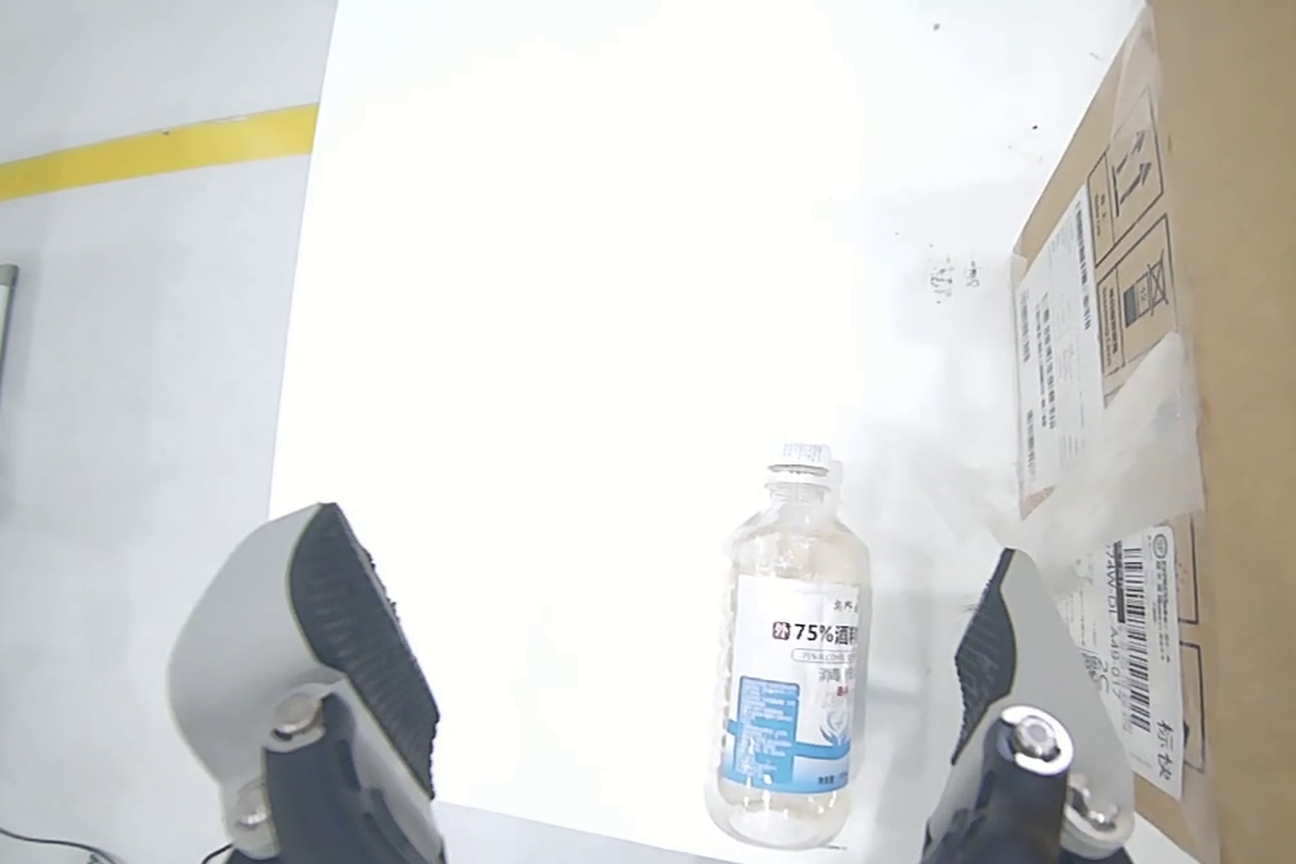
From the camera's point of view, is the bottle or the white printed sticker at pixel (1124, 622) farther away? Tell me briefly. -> The bottle.
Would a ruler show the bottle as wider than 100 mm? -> No
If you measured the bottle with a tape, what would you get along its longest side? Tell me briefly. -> Around 177 mm, longest side.
